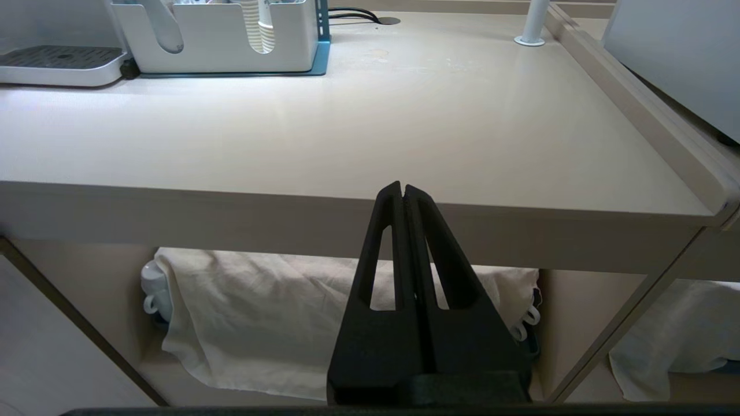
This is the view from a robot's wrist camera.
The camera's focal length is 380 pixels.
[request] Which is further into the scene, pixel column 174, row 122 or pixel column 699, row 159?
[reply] pixel column 174, row 122
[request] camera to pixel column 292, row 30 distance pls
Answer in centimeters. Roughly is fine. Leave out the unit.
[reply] 56
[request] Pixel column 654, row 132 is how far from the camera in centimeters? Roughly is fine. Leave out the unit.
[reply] 45
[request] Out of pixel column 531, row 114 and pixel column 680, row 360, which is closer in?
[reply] pixel column 531, row 114
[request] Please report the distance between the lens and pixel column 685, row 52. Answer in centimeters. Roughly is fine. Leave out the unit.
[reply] 50
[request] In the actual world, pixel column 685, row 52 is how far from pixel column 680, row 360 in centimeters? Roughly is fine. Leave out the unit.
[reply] 56
